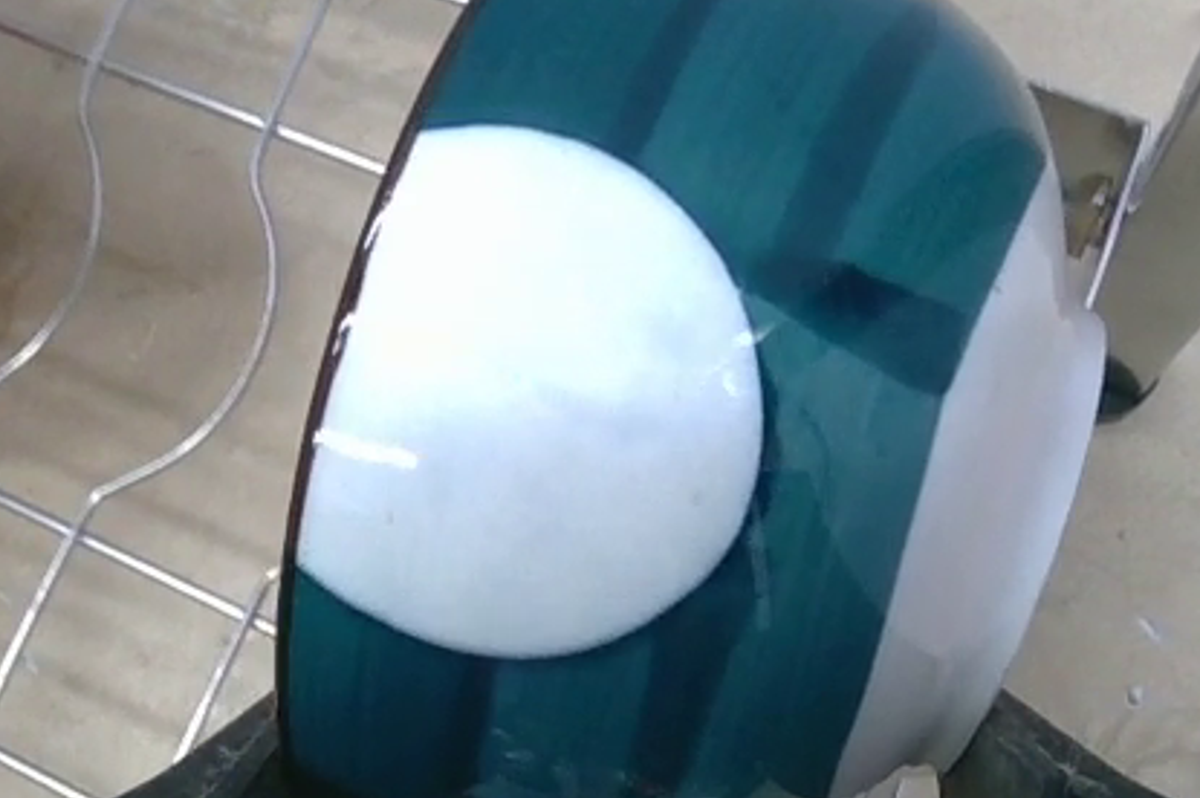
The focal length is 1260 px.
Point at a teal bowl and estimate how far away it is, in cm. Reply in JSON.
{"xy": [701, 423], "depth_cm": 10.6}
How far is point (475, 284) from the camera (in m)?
0.108
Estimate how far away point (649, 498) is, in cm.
10.7
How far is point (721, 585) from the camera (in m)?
0.108
